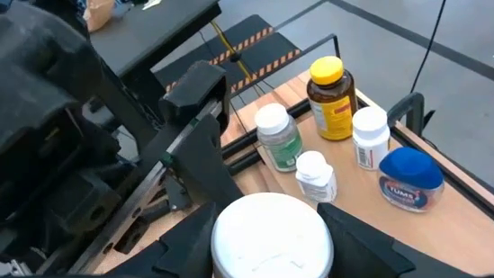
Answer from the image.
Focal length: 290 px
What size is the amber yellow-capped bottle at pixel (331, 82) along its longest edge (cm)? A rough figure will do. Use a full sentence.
Physically, the amber yellow-capped bottle at pixel (331, 82) is about 14 centimeters in length.
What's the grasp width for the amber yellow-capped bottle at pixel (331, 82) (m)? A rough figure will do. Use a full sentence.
Width-wise, the amber yellow-capped bottle at pixel (331, 82) comes in at 0.07 meters.
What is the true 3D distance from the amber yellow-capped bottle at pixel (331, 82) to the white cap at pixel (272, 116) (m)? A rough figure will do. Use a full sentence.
The white cap at pixel (272, 116) lies at a distance from the amber yellow-capped bottle at pixel (331, 82) of about 0.10 meters.
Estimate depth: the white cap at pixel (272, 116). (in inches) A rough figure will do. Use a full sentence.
The camera is separated from the white cap at pixel (272, 116) by 18 inches.
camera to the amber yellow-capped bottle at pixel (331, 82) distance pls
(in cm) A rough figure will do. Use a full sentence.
The amber yellow-capped bottle at pixel (331, 82) appears at a camera distance of 43 centimeters.
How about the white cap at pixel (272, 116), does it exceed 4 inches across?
no
